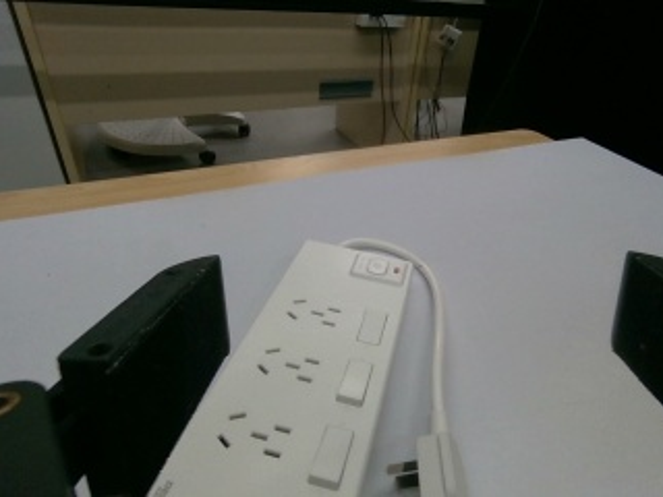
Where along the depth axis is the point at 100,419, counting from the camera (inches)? 2.5 in
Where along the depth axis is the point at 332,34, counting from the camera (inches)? 57.4 in
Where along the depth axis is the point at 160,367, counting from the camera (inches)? 3.0 in
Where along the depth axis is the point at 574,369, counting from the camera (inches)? 11.3 in
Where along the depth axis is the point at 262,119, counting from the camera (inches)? 92.7 in
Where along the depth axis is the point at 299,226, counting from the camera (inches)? 16.2 in
